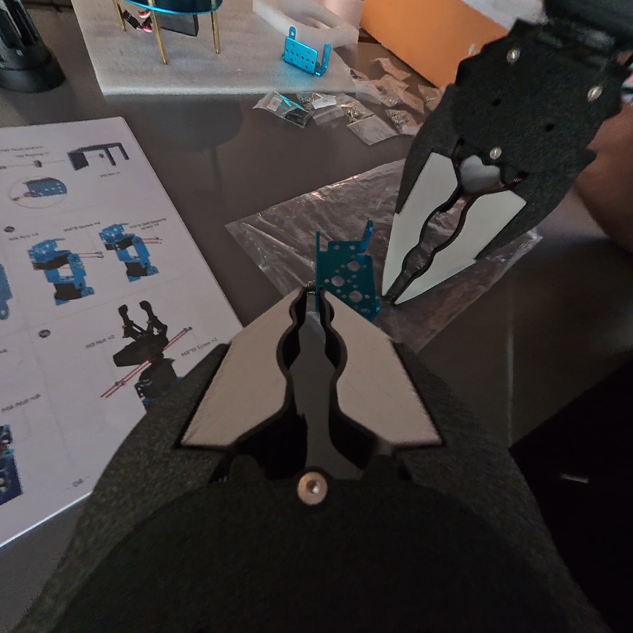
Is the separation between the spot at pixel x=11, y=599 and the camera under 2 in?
No
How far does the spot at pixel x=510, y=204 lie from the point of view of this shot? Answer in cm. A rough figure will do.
About 16 cm
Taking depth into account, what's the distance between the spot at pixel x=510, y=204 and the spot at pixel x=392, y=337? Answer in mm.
About 112 mm
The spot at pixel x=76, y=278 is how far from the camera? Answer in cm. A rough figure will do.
About 17 cm
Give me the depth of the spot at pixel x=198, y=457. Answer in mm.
About 60 mm
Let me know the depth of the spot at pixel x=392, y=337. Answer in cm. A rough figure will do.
About 21 cm
